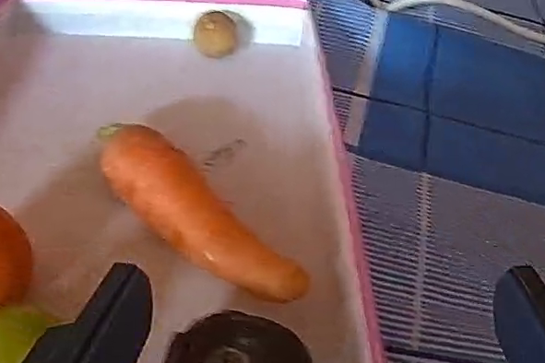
Q: If a card slides sideways across the lens and the green fruit located at (11,331) is still visible after the carrot is hidden, which side did the card come from, left or right?
A. left B. right
A: B
Q: If arms enter from the left and right edges of the photo and the nearer arm always does the grasp, should the right arm take the green fruit located at (11,331)?
A. yes B. no
A: B
Q: If someone viewed this photo upside down, would the carrot look lower than the green fruit located at (11,331) to them?
A. no B. yes
A: B
Q: Which image half, left or right, should the arm drop a lid in so it is on the other side from the carrot?
A. left B. right
A: B
